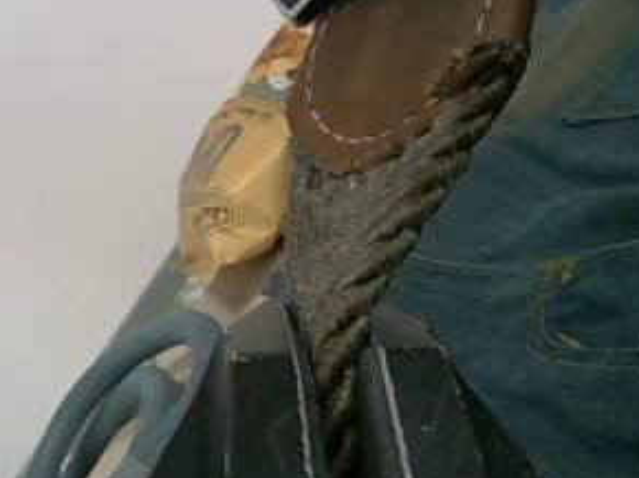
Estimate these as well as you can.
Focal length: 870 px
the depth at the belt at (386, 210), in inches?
3.3 in or so.
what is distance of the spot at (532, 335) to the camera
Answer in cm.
Roughly 26.6 cm from the viewpoint.
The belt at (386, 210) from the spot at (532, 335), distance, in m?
My estimate is 0.194 m.
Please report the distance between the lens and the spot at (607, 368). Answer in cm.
It's roughly 23.1 cm from the lens.
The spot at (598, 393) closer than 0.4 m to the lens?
yes
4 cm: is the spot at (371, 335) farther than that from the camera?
yes
